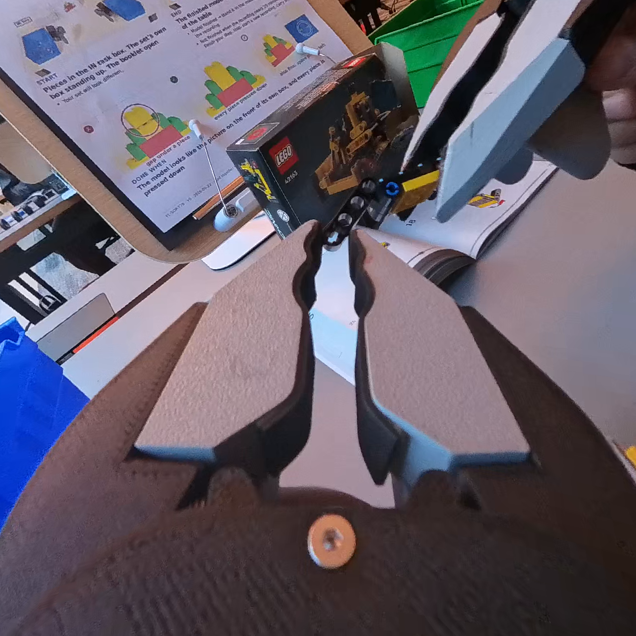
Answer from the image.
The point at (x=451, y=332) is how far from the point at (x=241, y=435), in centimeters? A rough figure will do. 5 centimeters.
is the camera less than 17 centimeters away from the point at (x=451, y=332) Yes.
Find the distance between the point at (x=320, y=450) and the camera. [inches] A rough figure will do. 9 inches.
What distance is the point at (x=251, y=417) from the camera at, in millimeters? 72 millimeters.
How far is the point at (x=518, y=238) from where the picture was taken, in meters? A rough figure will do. 0.26 meters.
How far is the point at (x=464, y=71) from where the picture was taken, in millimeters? 149 millimeters.
